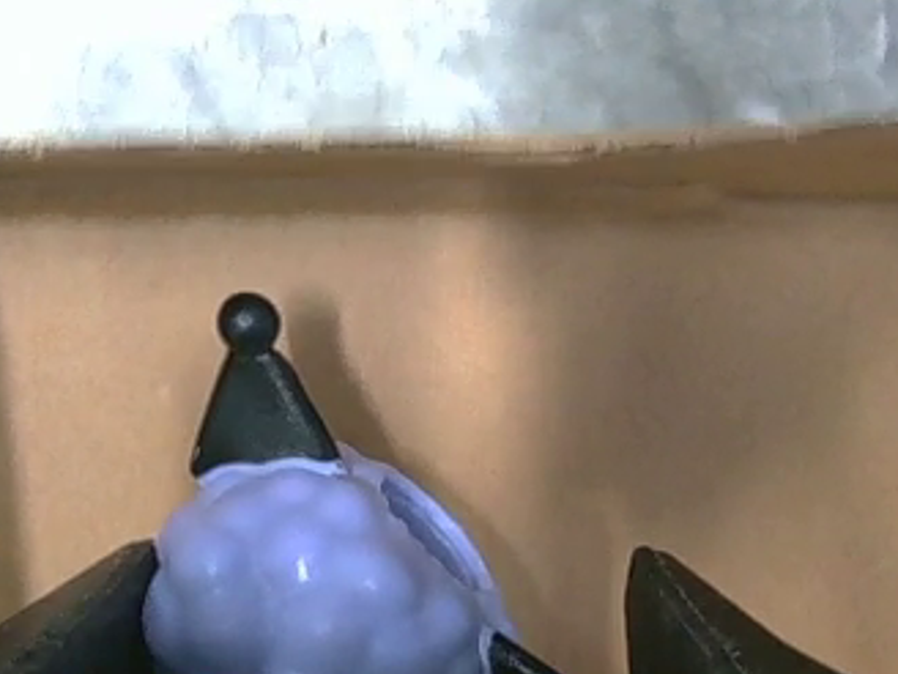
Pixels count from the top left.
The lateral move that lines the hand up with the small brown cardboard box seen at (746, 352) is 5.3 centimetres to the right.
The distance between the camera and the small brown cardboard box comes out to 16.4 centimetres.
